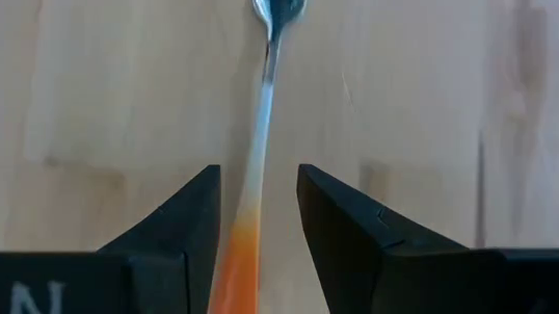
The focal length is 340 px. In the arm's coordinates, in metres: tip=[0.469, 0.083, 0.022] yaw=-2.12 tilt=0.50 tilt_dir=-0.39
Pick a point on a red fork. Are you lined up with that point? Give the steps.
Red fork: at (263, 118)
Going straight down, the gripper lands at: (267, 180)
Error right in the image ≈ -0.001 m
Error up in the image ≈ 0.023 m
Image right, in the arm's axes = (cos(yaw), sin(yaw)) = (cos(-2.12), sin(-2.12)) = (-0.522, -0.853)
Image up, in the arm's axes = (-sin(yaw), cos(yaw)) = (0.853, -0.522)
Move = error right * image right + error up * image up = -0.001 * (-0.522, -0.853) + 0.023 * (0.853, -0.522) = (0.020, -0.011) m
Goal = tip + move = (0.469, 0.083) + (0.020, -0.011) = (0.489, 0.072) m
Distance to move = sqrt(0.020^2 + (-0.011)^2) = 0.023 m
Lined up (within 0.02 m)? 0.023 >= 0.02, so no
